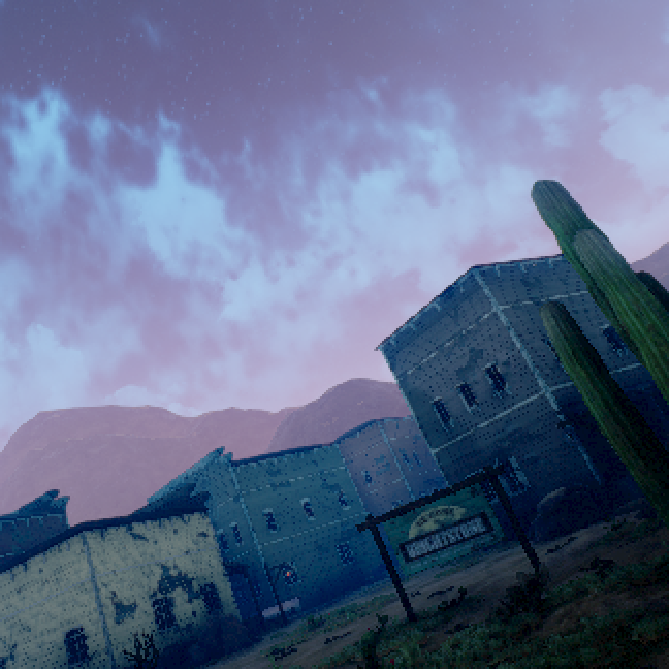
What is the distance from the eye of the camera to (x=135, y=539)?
34.0 metres

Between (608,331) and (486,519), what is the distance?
22922 mm

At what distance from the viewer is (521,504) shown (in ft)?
107

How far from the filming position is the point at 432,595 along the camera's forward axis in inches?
794

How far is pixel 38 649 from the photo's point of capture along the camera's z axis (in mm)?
31609

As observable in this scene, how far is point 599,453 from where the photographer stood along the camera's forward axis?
98.8ft

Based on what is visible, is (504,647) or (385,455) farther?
(385,455)

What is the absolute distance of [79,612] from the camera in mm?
30723

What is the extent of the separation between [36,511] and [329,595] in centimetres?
2290

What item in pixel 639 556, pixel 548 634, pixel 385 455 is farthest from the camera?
pixel 385 455

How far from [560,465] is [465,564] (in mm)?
6152

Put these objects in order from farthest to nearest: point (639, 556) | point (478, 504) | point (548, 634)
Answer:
point (478, 504) → point (639, 556) → point (548, 634)

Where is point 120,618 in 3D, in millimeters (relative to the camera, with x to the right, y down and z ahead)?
(-10182, 13140, 31006)

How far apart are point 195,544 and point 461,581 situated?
2053 cm

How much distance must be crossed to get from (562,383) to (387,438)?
43.0 meters

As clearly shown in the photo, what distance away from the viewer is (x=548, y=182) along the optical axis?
7.37 m

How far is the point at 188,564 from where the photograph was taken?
3673 cm

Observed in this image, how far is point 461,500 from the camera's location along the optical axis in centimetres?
1497

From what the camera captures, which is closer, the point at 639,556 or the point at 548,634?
the point at 548,634

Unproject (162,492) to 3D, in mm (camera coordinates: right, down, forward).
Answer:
(-15974, 14163, 59600)

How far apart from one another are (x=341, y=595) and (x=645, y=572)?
4595 centimetres

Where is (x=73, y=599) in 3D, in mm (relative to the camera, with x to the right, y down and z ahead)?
(-12539, 12506, 30974)

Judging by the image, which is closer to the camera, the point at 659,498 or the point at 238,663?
the point at 659,498
